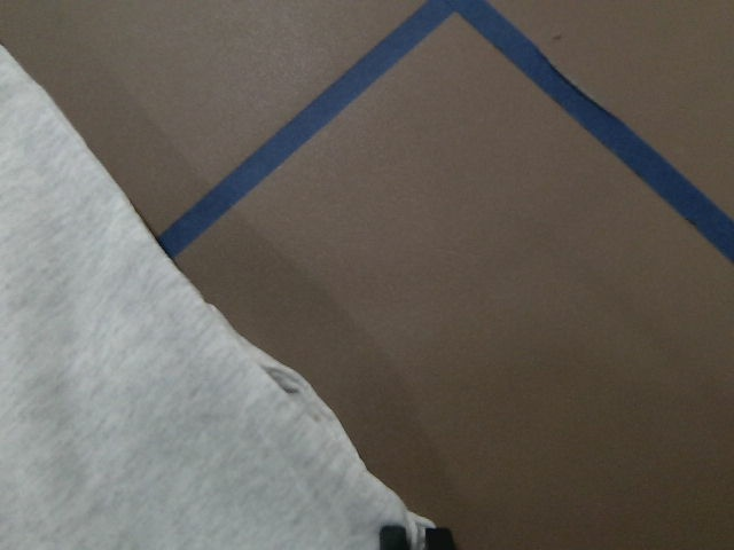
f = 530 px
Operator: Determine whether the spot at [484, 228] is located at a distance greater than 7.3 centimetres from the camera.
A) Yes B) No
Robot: A)
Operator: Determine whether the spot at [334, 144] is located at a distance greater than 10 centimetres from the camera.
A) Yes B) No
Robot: A)
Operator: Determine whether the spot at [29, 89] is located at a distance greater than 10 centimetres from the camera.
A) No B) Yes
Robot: B)
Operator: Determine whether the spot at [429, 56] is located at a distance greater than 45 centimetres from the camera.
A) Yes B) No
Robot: B)
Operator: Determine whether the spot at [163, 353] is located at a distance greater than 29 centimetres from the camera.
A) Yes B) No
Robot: B)
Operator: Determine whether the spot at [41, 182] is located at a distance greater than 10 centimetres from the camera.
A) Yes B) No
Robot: A)
